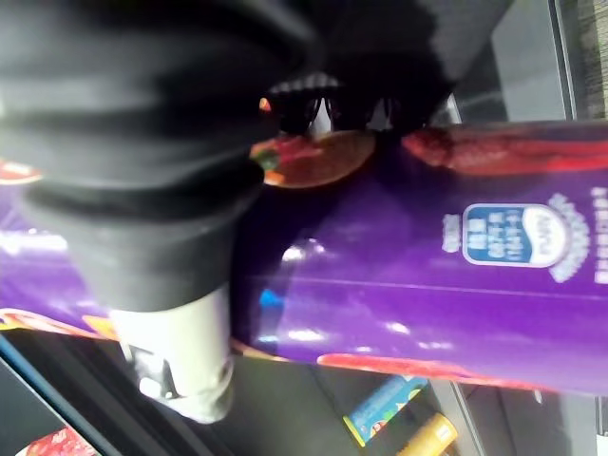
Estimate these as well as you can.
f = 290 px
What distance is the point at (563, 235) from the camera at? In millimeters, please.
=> 62 millimeters
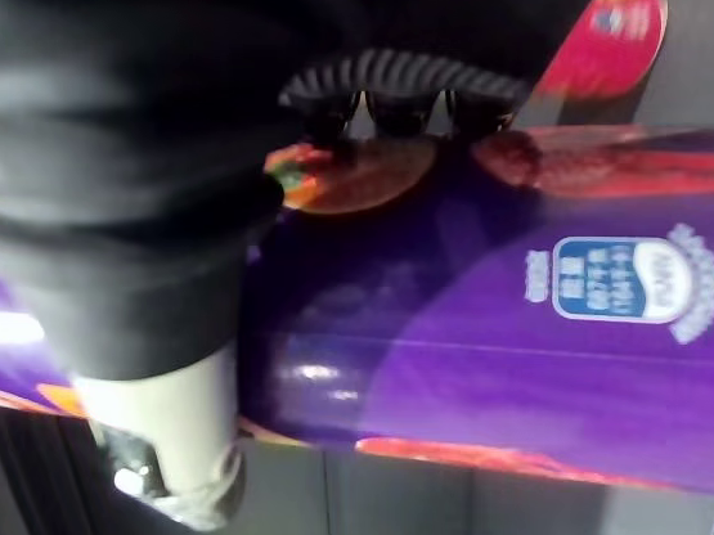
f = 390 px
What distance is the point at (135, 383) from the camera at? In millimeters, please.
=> 62 millimeters
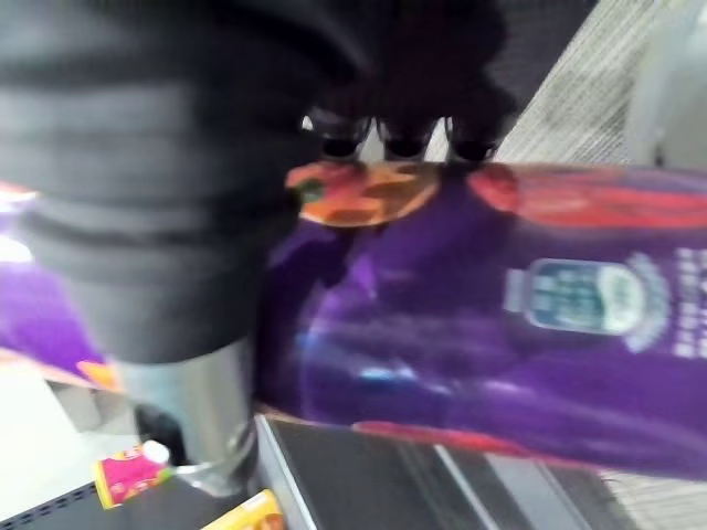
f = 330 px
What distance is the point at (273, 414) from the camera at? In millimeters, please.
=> 85 millimeters
